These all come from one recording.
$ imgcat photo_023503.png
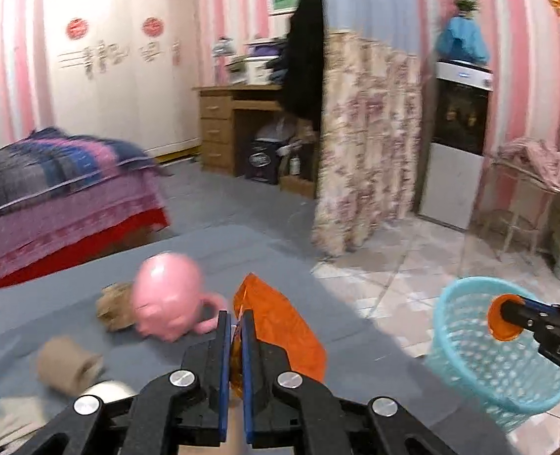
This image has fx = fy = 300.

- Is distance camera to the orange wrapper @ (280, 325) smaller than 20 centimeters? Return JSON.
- {"value": true}
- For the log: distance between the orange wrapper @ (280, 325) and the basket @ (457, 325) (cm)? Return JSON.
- {"value_cm": 43.7}
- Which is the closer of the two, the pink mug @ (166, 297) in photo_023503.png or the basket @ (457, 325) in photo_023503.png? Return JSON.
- {"value": "pink mug"}
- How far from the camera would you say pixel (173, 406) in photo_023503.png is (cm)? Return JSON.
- {"value_cm": 6.2}
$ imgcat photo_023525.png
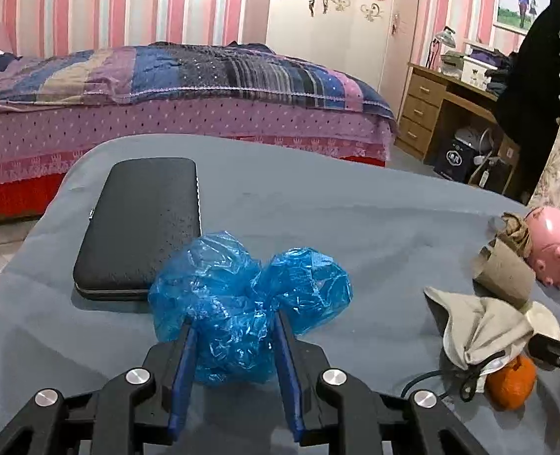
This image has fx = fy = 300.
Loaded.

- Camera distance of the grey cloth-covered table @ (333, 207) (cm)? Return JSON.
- {"value_cm": 26.8}
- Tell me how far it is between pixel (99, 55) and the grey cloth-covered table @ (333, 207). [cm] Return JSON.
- {"value_cm": 171.2}
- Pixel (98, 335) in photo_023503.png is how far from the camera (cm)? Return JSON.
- {"value_cm": 28.0}
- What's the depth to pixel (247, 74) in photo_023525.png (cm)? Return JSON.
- {"value_cm": 93.2}
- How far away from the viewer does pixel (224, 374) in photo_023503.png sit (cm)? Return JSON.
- {"value_cm": 7.9}
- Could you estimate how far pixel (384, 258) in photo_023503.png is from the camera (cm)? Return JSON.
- {"value_cm": 139.3}
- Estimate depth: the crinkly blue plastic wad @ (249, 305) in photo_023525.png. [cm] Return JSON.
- {"value_cm": 11.5}
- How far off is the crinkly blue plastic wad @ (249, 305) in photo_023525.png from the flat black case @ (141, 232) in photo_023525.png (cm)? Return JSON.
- {"value_cm": 10.8}
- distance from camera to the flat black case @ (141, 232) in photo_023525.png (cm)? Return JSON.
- {"value_cm": 18.4}
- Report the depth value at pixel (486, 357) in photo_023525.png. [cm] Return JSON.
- {"value_cm": 13.7}
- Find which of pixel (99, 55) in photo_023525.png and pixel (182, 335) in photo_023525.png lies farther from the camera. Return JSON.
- {"value": "pixel (99, 55) in photo_023525.png"}
